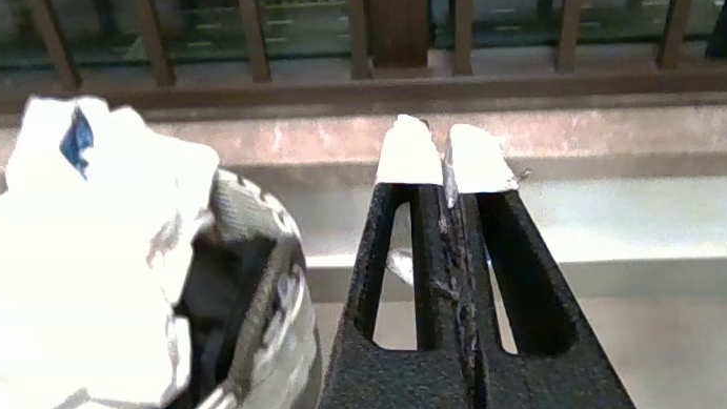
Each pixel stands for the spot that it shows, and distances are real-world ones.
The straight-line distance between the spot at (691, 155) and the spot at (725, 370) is 28.8 cm.
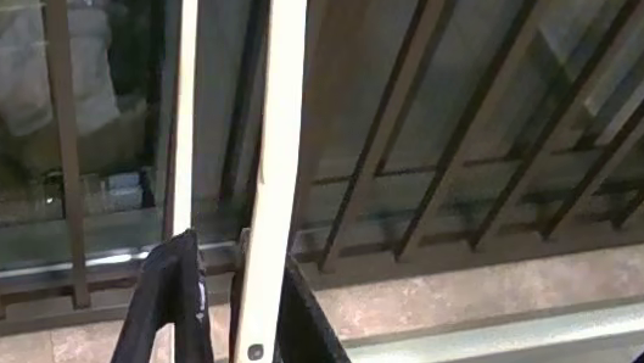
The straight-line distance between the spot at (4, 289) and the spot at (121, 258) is 17.2 cm.
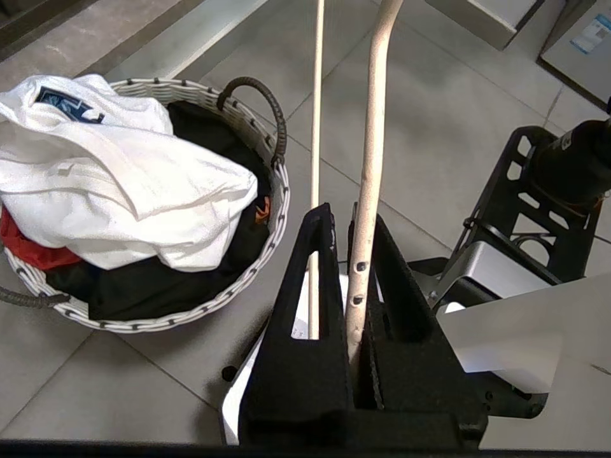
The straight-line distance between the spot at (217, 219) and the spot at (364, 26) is 95.0 cm.
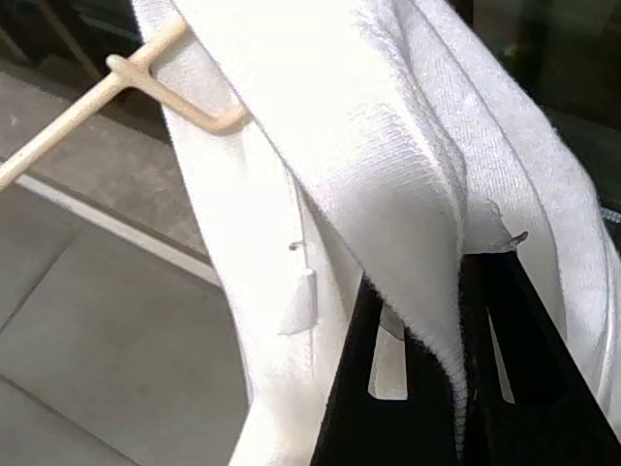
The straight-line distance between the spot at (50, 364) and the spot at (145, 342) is 13.9 cm.
